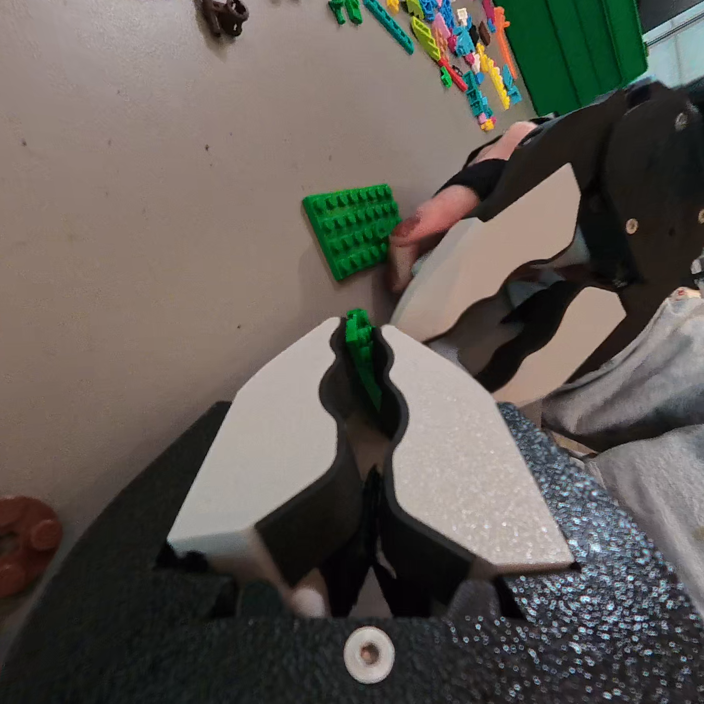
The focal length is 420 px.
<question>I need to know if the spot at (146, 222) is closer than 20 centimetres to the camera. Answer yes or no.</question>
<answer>Yes</answer>
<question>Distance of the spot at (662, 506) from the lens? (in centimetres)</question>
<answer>26.7</answer>
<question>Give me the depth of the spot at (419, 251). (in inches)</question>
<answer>7.0</answer>
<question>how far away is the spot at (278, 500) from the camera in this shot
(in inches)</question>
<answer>2.8</answer>
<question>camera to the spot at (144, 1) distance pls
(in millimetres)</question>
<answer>123</answer>
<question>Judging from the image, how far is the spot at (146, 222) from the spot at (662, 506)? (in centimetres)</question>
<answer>32.9</answer>
